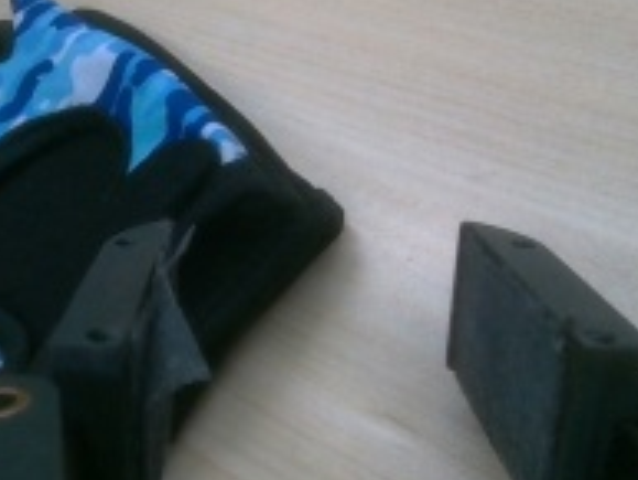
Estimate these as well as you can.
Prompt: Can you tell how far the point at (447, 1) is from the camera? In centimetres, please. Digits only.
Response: 16.3

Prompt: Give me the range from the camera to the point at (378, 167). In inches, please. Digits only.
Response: 5.9

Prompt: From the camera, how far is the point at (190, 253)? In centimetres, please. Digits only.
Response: 12.0

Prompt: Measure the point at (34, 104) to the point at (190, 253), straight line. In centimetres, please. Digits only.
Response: 6.8

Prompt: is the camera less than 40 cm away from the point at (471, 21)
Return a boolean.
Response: true

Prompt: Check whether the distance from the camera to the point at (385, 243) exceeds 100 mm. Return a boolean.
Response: true

